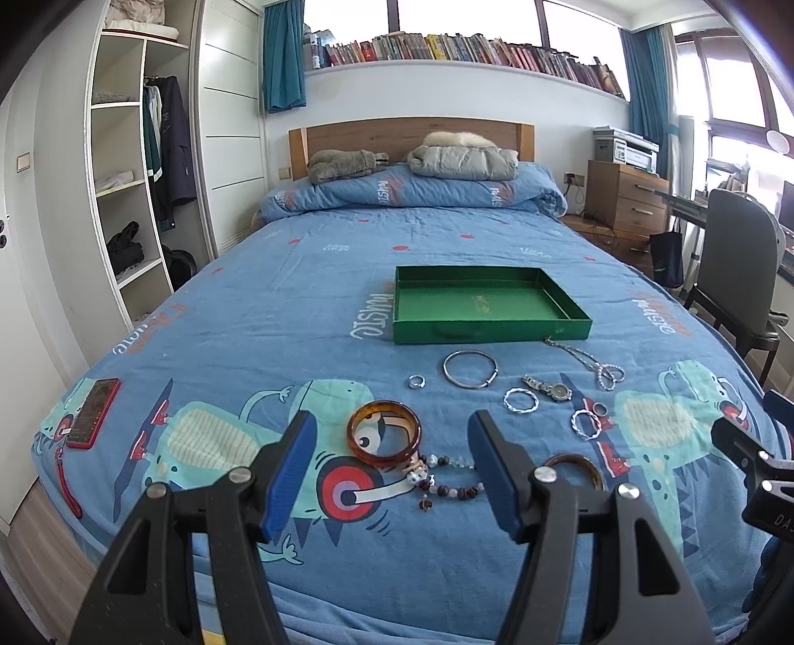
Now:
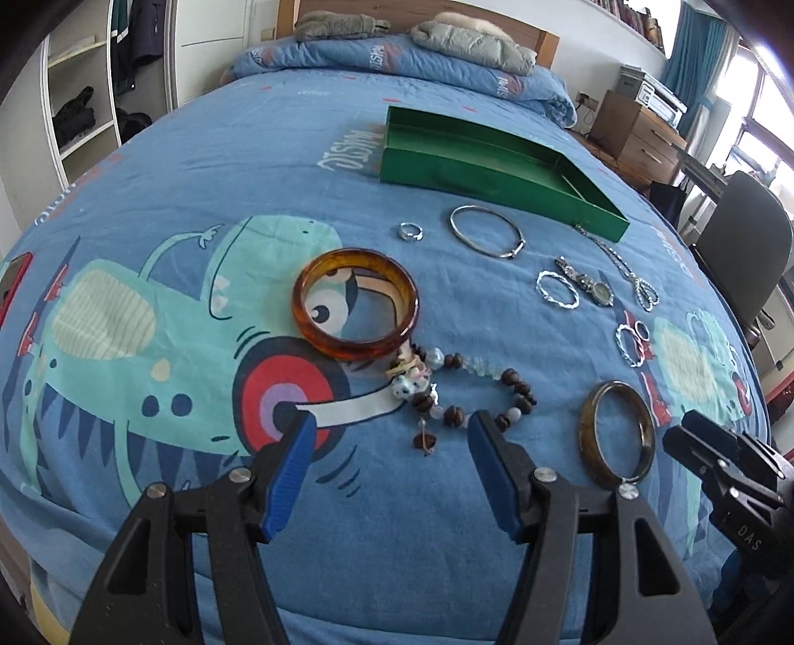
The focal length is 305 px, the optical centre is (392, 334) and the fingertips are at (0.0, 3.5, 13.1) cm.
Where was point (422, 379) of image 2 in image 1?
[423, 472]
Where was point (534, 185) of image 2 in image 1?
[507, 321]
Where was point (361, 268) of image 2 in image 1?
[386, 412]
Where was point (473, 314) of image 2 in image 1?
[458, 432]
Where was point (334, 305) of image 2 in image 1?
[372, 436]
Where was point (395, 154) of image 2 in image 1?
[403, 325]
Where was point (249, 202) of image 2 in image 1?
[307, 369]
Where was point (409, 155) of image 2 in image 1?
[413, 324]
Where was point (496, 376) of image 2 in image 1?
[471, 466]
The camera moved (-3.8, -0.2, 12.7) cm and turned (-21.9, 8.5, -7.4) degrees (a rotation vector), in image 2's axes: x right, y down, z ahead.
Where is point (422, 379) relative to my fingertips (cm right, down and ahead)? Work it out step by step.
Same point in image 1: (423, 472)
Lens distortion: small
Without the rotation = (423, 472) rotated by (21.9, -8.5, 7.4) degrees = (367, 347)
Disparity in x = 367 − 422 = -55 px
Pixels from centre = 367 − 392 = -25 px
Depth = (focal length × move right − pixels from centre × move ahead) / disparity = (305 × (-3.8) − (-25) × 12.7) / (-55) = (-1159 − (-317.5)) / (-55) = -841.5 / (-55) = 15.3 cm
Right of the camera = (x − centre x) × depth / focal length = (422 − 392) × 15.3 / 305 = 1.5 cm
Down from the camera = (y − centre y) × depth / focal length = (379 − 334) × 15.3 / 305 = 2.3 cm
From the fingertips = (right, down, depth) − fingertips = (1.5, 2.3, 15.3) − (0.0, 3.5, 13.1) = (1.5, -1.2, 2.2) cm
Would the fingertips close on that exact spot? no
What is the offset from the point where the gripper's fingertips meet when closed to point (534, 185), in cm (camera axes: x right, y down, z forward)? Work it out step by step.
Same point in image 1: (507, 321)
Lens distortion: too large to triangulate
Depth ≈ 24.9 cm
Right of the camera ≈ 13.9 cm
Down from the camera ≈ -14.6 cm
From the fingertips = (right, down, depth) − fingertips = (13.9, -14.6, 24.9) − (0.0, 3.5, 13.1) = (13.9, -18.1, 11.8) cm
Would the fingertips close on that exact spot? no
